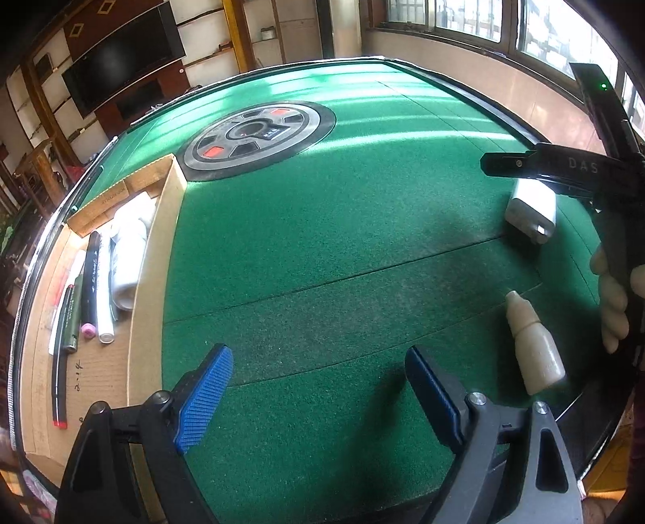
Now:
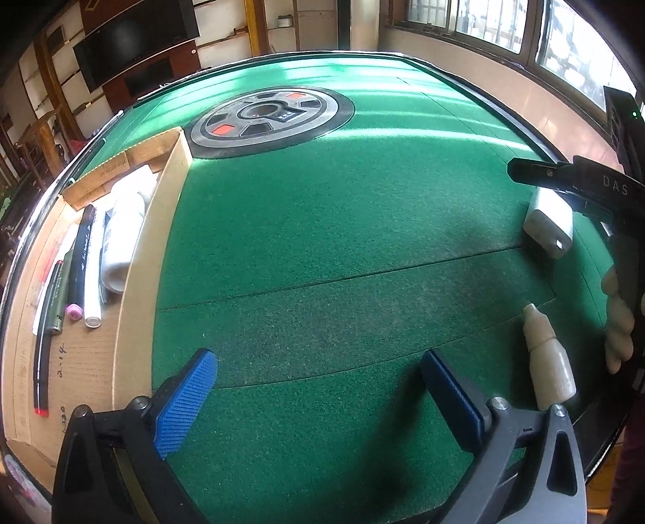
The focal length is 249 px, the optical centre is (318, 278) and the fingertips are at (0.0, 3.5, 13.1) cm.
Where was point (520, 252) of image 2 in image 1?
[502, 241]
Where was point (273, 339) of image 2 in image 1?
[266, 342]
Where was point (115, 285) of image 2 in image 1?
[124, 303]
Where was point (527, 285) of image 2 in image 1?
[510, 274]
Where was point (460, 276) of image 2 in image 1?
[439, 271]
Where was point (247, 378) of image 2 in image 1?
[246, 377]
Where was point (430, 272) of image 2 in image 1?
[409, 270]
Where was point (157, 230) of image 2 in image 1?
[159, 253]
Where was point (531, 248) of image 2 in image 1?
[514, 237]
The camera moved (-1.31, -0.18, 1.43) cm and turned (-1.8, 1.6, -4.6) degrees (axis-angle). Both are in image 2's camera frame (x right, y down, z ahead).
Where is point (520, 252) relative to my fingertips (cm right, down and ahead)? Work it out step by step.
Match in image 1: (502, 241)
Lens distortion: too large to triangulate
Estimated depth ≈ 14.2 cm
Right of the camera ≈ 15.4 cm
Down from the camera ≈ -2.0 cm
From the fingertips = (right, down, depth) - fingertips = (15.4, -2.0, 14.2) - (0.0, 3.5, 13.1) = (15.4, -5.5, 1.1) cm
Would the fingertips close on that exact spot? no
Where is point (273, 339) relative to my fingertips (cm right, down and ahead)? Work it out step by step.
Match in image 1: (266, 342)
Lens distortion: too large to triangulate
Estimated depth ≈ 12.1 cm
Right of the camera ≈ -2.3 cm
Down from the camera ≈ 3.1 cm
From the fingertips = (right, down, depth) - fingertips = (-2.3, 3.1, 12.1) - (0.0, 3.5, 13.1) = (-2.3, -0.4, -1.0) cm
Would the fingertips close on that exact spot? maybe
